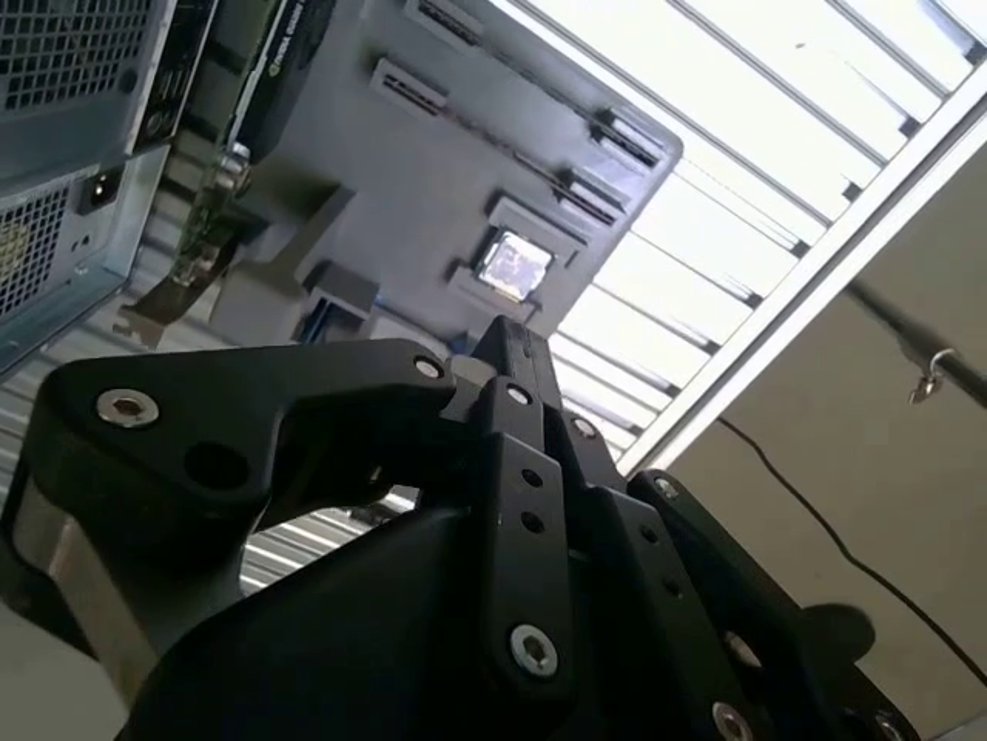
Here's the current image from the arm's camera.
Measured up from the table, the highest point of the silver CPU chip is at 2.1 cm.
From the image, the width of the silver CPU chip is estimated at 3.6 cm.
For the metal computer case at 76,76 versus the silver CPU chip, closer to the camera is the metal computer case.
